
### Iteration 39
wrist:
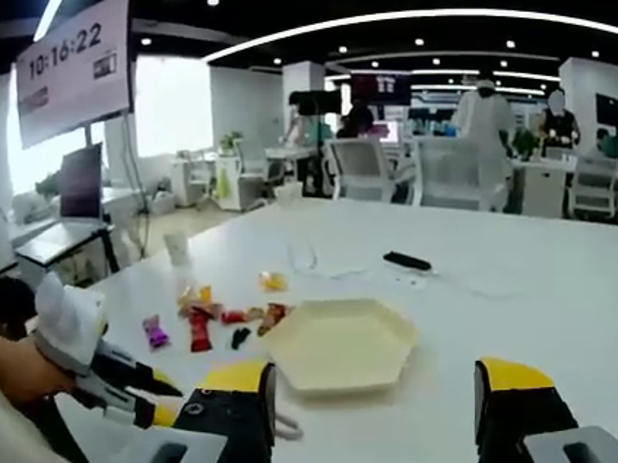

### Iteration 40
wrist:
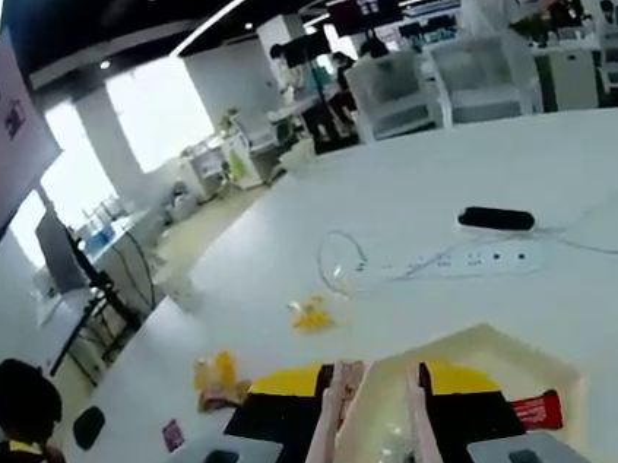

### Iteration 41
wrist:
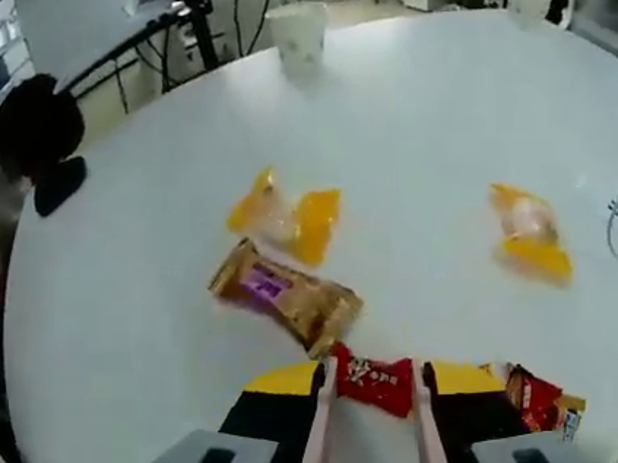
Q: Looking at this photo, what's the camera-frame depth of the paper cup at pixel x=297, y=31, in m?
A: 0.304 m, roughly.
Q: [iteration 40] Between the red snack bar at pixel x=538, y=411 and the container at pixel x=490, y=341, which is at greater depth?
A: The more distant is the container.
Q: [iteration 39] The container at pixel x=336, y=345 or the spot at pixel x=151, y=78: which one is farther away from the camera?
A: That would be the spot at pixel x=151, y=78.
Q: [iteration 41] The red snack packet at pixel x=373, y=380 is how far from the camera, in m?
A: That's 0.138 m.
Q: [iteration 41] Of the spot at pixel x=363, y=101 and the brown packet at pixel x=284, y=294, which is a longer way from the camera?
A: The spot at pixel x=363, y=101, by depth.
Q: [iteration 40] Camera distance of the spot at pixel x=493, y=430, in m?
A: It's roughly 0.055 m from the lens.
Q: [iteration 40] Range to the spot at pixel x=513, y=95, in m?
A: About 1.183 m.
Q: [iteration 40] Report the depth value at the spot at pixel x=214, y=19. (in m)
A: Its depth is about 3.839 m.
